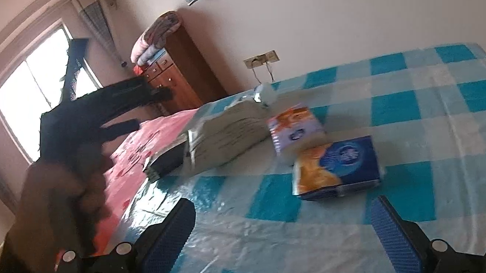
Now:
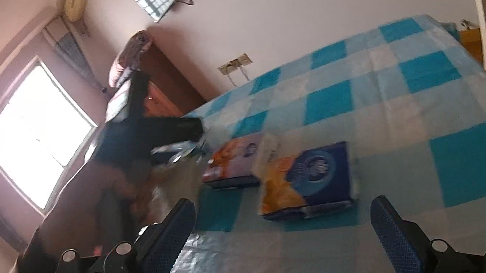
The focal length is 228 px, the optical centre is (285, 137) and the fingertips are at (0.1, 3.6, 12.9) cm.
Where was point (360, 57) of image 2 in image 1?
[421, 71]
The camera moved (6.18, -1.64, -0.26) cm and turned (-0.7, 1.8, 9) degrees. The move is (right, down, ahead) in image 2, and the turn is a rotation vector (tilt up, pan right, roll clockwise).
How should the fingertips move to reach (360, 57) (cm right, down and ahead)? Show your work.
In image 1: (421, 71)
Lens distortion: too large to triangulate
Depth by eye ≈ 26.1 cm
Right of the camera ≈ 9.4 cm
Down from the camera ≈ -10.0 cm
Offset = (right, down, depth) − fingertips = (9.4, -10.0, 26.1) − (0.1, 3.6, 12.9) = (9.3, -13.6, 13.2) cm
Would closing now pinch that exact spot? no
